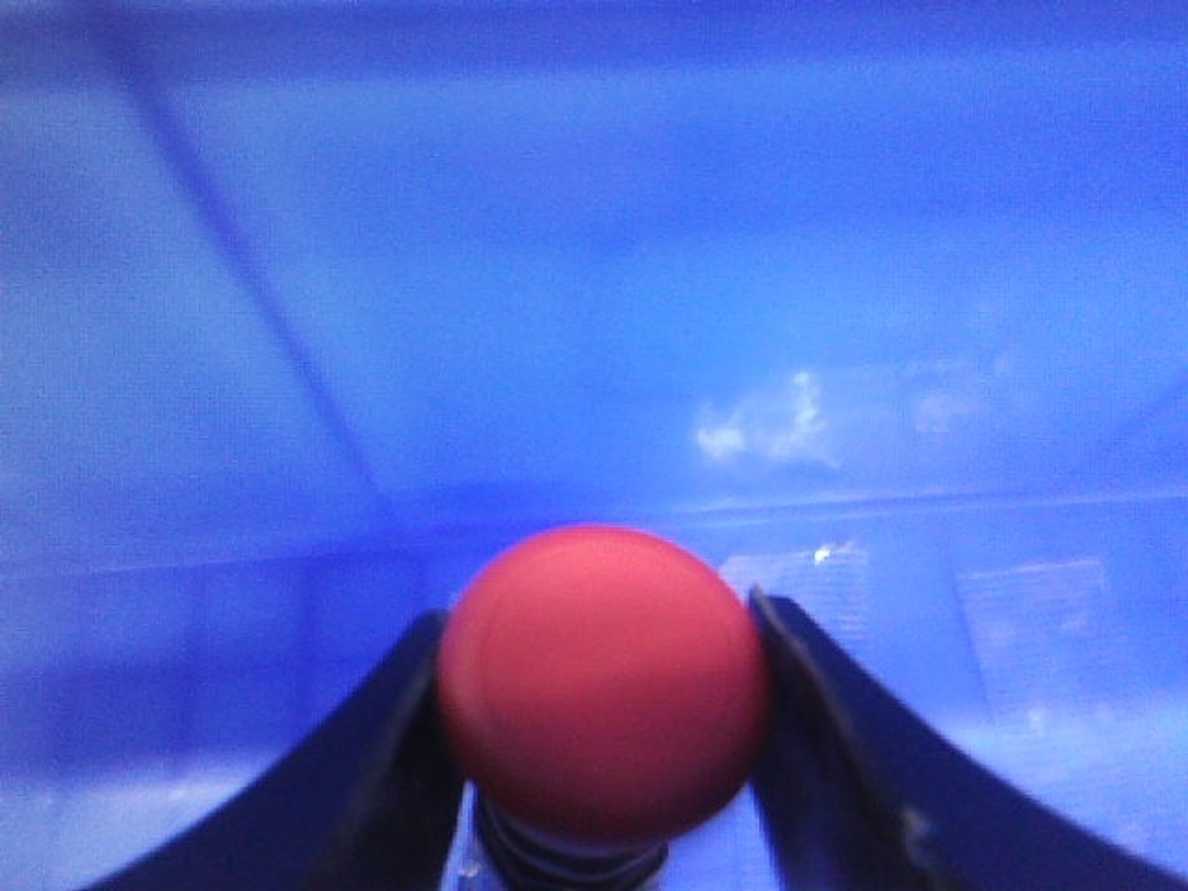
**Question:** how wide is the red button, more than 0.92 inches? Return a boolean.
**Answer:** True

**Question:** How far is the red button from me, looking through this camera? Give it in inches.
**Answer:** Estimated at 3.7 inches.

